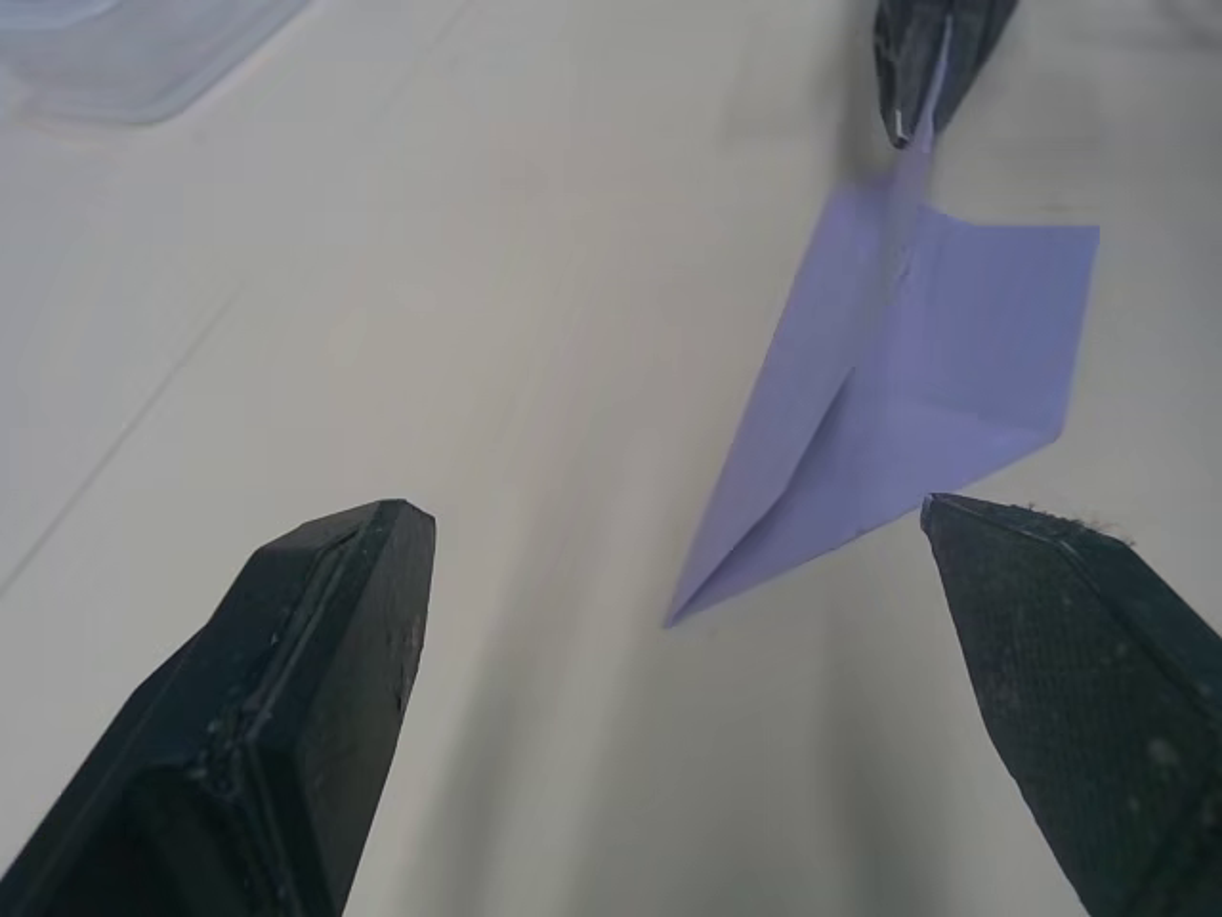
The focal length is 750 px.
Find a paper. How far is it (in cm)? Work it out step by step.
Location: (919, 371)
Edge pixels: (770, 351), (1030, 452)
Apparent size = √((1030 - 770)² + (452 - 351)²) = 279 px
Actual size ≈ 7.4 cm
Distance from the camera = focal length · actual size / apparent size = 750 · 7.4 / 279 = 19.9 cm
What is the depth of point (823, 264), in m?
0.236
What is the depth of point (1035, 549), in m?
0.075
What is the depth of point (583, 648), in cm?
18.1
